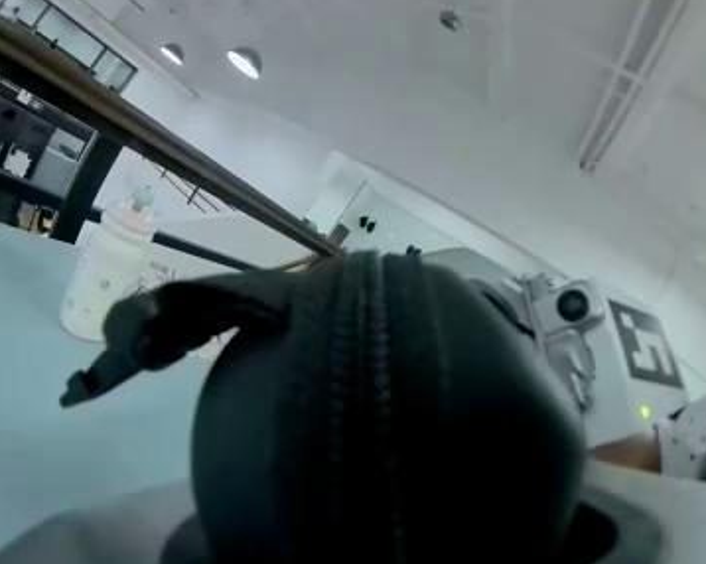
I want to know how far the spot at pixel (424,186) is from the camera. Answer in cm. Around 345.6cm.
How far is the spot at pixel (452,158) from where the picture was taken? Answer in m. Around 3.365m.
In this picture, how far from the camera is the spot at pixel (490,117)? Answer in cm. Around 324.6cm.
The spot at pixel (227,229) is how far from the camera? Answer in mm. Around 2749mm.
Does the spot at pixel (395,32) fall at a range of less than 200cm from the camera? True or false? False.
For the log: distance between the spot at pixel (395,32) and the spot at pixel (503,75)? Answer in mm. Around 1365mm.
